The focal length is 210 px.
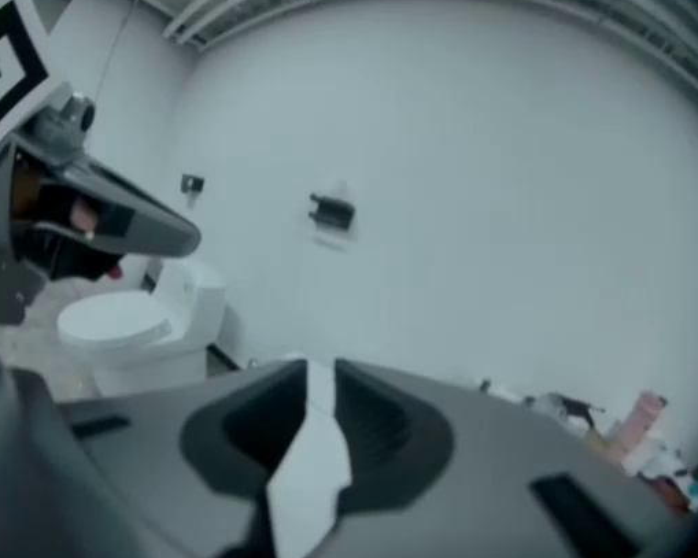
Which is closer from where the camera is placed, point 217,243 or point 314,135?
point 314,135

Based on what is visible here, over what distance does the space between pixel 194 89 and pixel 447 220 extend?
8.303 ft

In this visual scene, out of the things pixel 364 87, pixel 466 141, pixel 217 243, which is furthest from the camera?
pixel 217 243

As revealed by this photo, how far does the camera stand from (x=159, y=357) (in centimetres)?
67.7

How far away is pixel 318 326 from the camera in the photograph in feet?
3.01

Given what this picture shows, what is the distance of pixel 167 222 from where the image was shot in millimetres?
79

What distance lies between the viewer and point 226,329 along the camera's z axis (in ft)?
3.69

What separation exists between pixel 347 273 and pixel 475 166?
2.143 feet

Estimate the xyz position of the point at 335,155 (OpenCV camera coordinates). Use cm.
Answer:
(-5.0, -55.1, 82.7)

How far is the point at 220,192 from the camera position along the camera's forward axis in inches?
42.60

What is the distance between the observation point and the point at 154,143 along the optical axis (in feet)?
4.25

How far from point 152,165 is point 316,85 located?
77.53 inches

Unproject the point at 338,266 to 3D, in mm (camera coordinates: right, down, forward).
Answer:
(-45, -52, 868)

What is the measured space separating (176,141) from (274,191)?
5.044ft

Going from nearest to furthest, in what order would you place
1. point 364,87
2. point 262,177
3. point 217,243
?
1. point 364,87
2. point 262,177
3. point 217,243

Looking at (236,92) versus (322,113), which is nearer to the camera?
(322,113)

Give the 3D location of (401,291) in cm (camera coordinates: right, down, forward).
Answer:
(20.0, 4.8, 79.5)

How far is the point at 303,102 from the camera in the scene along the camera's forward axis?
84.7 centimetres

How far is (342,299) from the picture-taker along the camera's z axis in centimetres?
87.3

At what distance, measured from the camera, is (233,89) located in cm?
101.0

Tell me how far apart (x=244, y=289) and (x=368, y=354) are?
2.392 feet

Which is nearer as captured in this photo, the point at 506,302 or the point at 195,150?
the point at 506,302

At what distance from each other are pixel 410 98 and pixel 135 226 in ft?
3.45
